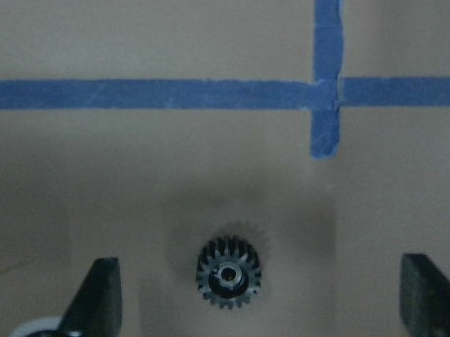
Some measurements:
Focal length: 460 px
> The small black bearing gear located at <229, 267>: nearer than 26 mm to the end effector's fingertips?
yes
